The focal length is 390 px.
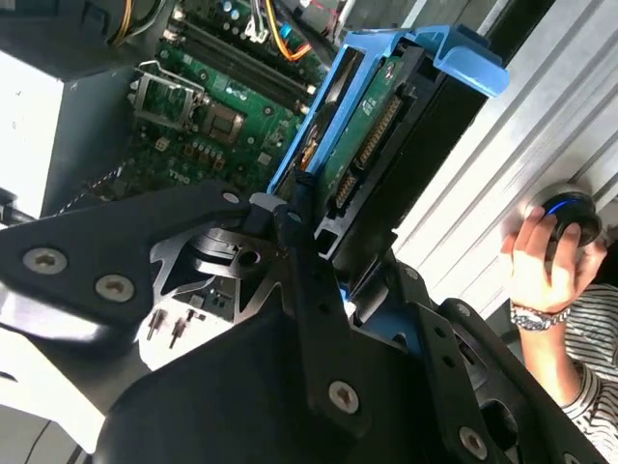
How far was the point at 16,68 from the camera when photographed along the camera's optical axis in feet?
0.88

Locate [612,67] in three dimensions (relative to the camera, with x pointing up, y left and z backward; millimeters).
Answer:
(166, -310, -385)

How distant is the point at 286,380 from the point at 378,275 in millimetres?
63

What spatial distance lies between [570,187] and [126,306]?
50.8cm

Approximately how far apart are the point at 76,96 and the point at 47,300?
295 mm

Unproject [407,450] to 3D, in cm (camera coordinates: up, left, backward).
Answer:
(-3.8, -1.8, -6.6)

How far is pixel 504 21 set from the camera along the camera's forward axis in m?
0.22

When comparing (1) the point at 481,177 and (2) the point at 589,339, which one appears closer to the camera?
(1) the point at 481,177

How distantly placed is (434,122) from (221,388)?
0.09 meters

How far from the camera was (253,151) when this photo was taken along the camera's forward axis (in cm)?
43.4

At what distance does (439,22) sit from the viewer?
0.37 m

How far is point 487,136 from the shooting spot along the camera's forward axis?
428 mm

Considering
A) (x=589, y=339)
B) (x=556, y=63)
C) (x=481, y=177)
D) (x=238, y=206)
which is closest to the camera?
(x=238, y=206)

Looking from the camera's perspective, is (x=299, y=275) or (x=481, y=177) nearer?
(x=299, y=275)

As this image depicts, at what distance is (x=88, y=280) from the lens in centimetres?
6.7

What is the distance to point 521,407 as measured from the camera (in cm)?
8.9

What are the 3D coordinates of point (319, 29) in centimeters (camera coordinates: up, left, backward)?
(17.3, -1.0, -32.8)

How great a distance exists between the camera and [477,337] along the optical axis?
0.11 metres

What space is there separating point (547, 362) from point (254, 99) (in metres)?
0.56

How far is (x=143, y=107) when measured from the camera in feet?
1.31

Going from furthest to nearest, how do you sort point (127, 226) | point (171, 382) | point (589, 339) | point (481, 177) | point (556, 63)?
point (589, 339)
point (481, 177)
point (556, 63)
point (127, 226)
point (171, 382)

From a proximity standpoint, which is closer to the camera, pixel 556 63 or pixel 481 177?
pixel 556 63

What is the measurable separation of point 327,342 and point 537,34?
433 mm
